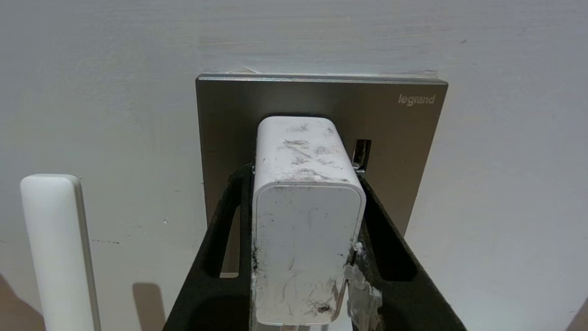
What would the coordinates of the white adapter be in the camera's reference frame (x right, y down, z forward), in millimeters? -> 12, 10, 93
What would the coordinates of the grey wall socket be in the camera's reference frame (x right, y down, z forward), in millimeters? -> 52, -22, 128
